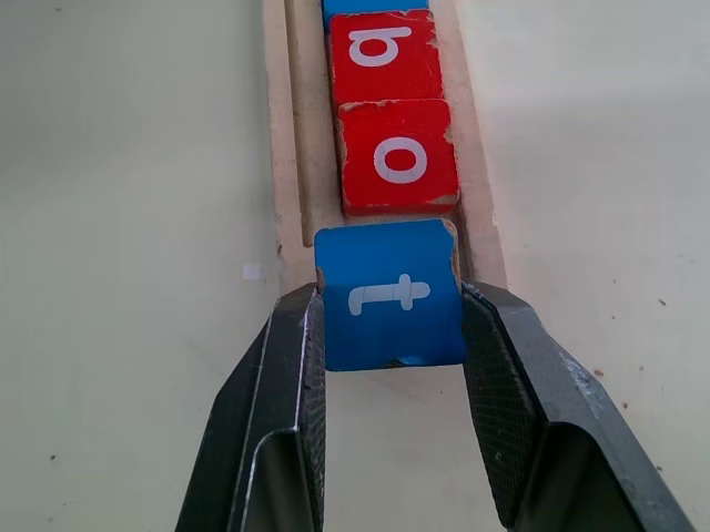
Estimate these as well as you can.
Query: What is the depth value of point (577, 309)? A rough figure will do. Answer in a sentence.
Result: From the viewpoint of this photo, point (577, 309) is 121 mm away.
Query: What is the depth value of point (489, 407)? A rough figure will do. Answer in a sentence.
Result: From the viewpoint of this photo, point (489, 407) is 77 mm away.
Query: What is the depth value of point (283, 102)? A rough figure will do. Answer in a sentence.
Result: From the viewpoint of this photo, point (283, 102) is 132 mm away.
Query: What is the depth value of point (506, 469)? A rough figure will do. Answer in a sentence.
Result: From the viewpoint of this photo, point (506, 469) is 68 mm away.
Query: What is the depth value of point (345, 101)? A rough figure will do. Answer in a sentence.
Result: From the viewpoint of this photo, point (345, 101) is 126 mm away.
